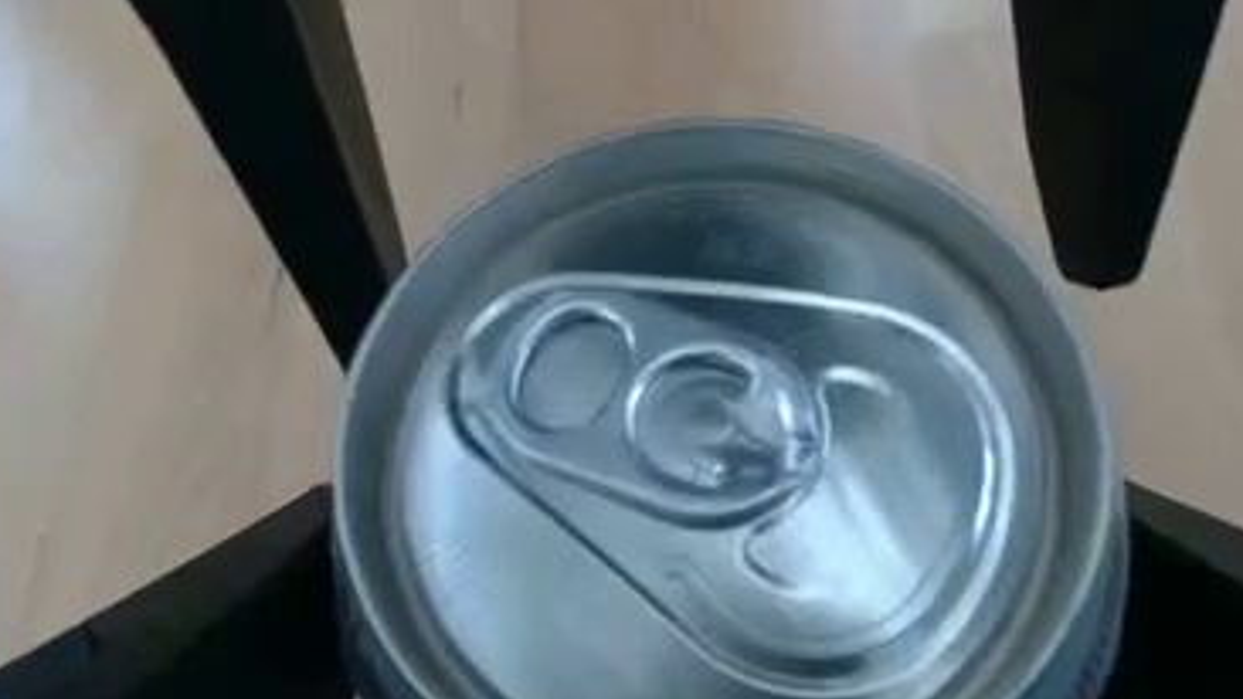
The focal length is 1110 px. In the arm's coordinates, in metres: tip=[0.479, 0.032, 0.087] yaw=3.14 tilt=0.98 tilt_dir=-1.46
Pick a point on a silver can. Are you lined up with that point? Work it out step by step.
Silver can: pixel (731, 544)
Going straight down, the gripper lands at: (722, 553)
Error right in the image ≈ 0.003 m
Error up in the image ≈ -0.012 m
Image right, in the arm's axes = (cos(yaw), sin(yaw)) = (cos(3.14), sin(3.14)) = (-1.000, 0.002)
Image up, in the arm's axes = (-sin(yaw), cos(yaw)) = (-0.002, -1.000)
Move = error right · image right + error up · image up = 0.003 · (-1.000, 0.002) + (-0.012) · (-0.002, -1.000) = (-0.003, 0.012) m
New position = tip + move = (0.479, 0.032) + (-0.003, 0.012) = (0.476, 0.044) m
Length of the move = √((-0.003)² + 0.012²) = 0.012 m
Lined up (within 0.02 m)? 0.012 < 0.02, so yes
